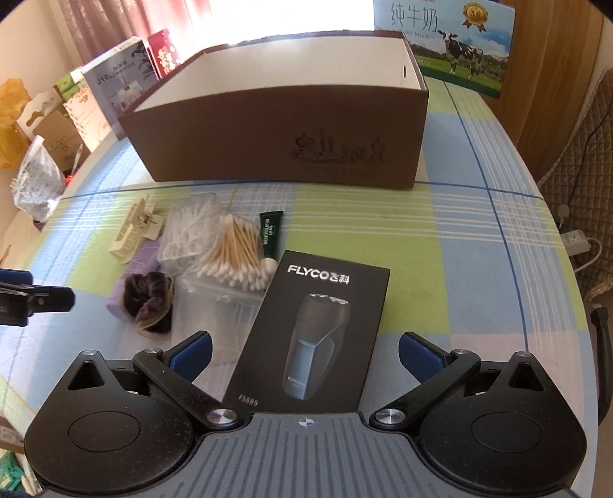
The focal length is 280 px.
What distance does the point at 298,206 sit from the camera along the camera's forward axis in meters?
0.297

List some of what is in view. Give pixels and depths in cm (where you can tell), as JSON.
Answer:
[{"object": "black FLYCO shaver carton", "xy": [314, 333], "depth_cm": 17.2}, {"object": "small dark green tube", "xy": [271, 232], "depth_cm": 26.9}, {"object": "empty-looking clear plastic container", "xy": [215, 307]}]

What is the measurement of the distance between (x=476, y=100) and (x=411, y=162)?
1.036ft

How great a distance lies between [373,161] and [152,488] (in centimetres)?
28.8

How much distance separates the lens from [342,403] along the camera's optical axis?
0.481 feet

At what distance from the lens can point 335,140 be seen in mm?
253

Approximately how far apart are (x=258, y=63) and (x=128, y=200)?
309 millimetres

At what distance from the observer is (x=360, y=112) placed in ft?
0.722

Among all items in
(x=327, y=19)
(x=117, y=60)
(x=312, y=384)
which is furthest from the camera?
(x=327, y=19)

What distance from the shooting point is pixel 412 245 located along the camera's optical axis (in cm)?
25.3

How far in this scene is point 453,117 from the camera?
0.361m

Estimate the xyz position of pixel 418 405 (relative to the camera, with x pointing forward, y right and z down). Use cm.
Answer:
(6.1, 2.8, 3.5)

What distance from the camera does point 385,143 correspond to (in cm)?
24.4

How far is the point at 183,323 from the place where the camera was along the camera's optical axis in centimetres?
20.9

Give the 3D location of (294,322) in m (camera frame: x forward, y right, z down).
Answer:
(0.179, -0.008, 0.036)

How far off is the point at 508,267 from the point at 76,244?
21.39 inches

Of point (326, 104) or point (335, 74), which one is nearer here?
point (326, 104)

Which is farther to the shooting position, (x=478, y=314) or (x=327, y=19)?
(x=327, y=19)
